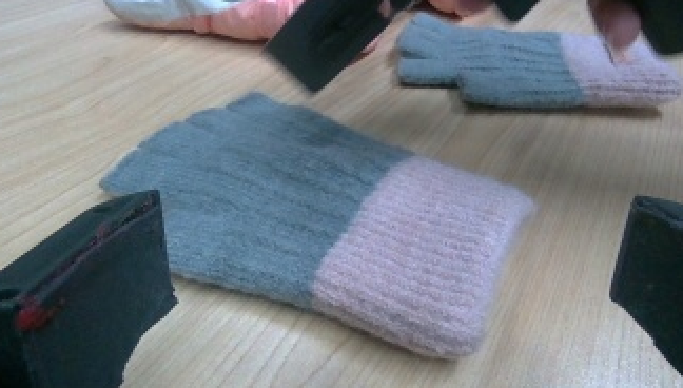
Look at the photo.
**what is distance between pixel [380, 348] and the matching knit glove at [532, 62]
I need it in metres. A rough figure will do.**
0.21 metres

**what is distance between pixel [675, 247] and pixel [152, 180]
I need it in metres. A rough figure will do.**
0.17 metres

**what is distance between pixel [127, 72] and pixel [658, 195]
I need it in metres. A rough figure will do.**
0.29 metres

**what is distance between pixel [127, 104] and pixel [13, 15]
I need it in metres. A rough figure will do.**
0.18 metres

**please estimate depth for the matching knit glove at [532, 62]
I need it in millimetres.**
272 millimetres

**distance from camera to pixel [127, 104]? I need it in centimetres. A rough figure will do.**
24 centimetres

